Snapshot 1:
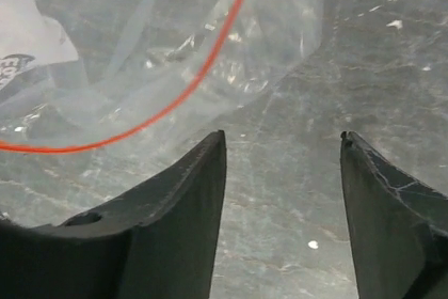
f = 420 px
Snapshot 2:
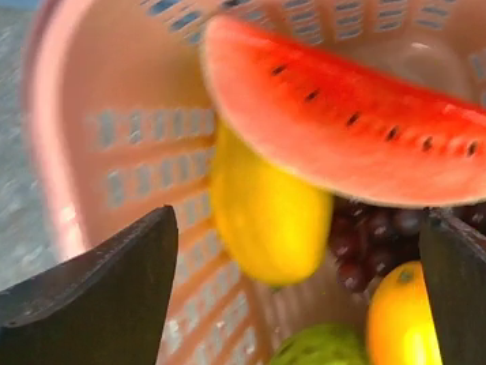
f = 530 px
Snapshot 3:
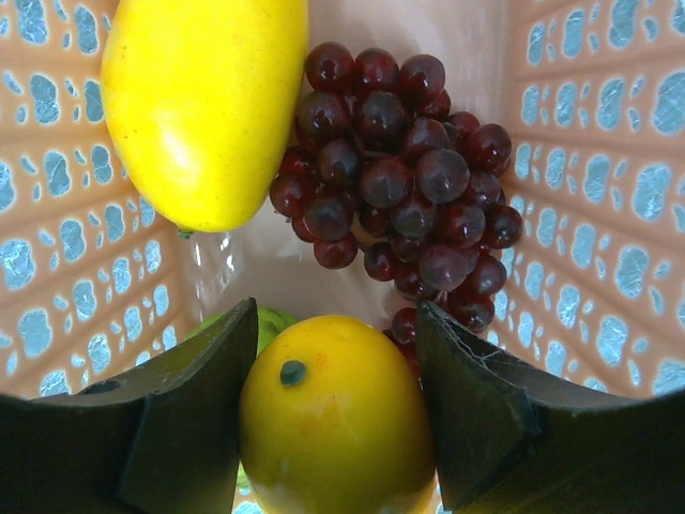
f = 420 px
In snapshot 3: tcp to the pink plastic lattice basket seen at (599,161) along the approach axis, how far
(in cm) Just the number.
2.4

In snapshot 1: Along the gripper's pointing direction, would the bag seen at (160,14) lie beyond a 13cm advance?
yes

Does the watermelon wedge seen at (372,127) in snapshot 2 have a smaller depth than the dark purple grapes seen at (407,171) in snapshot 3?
no

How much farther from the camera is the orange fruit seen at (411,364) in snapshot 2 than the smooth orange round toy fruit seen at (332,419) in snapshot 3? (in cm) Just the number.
13.9

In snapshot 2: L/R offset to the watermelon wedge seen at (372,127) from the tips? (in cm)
right by 3.0

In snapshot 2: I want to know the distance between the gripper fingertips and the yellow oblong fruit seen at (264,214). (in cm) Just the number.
12.0

